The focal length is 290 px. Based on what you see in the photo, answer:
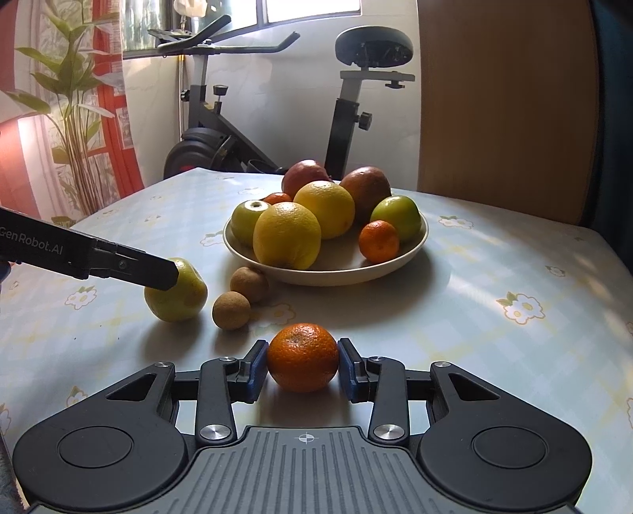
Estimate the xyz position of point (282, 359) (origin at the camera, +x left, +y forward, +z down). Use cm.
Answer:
(0.8, 12.4, 3.5)

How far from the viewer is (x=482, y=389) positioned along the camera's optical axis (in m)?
0.068

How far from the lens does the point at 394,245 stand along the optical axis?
0.768 ft

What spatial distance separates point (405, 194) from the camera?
41.3 cm

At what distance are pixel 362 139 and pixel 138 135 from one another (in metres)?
0.969

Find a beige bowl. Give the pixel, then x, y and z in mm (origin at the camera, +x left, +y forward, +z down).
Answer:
[396,265], at (-70, 213, -9)

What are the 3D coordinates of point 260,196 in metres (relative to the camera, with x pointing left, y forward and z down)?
(0.063, 0.432, -0.122)

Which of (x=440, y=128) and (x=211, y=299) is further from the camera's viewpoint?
(x=440, y=128)

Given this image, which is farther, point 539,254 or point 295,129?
point 295,129

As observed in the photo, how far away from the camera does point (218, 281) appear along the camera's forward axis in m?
0.252

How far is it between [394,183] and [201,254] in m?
0.934

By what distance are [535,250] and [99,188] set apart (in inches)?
40.64

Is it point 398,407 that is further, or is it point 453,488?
point 398,407

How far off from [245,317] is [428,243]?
0.647 ft

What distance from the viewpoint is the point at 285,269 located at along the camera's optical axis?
0.206m

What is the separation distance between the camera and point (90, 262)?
117 mm

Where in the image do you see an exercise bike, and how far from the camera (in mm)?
(347, 119), 736 mm

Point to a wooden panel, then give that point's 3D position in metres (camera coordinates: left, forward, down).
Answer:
(495,99), at (-0.291, 0.314, -0.268)

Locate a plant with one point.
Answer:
(67, 99)

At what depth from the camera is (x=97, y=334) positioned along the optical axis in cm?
19.8

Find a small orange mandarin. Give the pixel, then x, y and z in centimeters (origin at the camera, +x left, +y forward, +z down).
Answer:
(302,356), at (0.0, 12.3, 3.4)

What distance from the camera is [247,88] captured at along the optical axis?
107.9cm
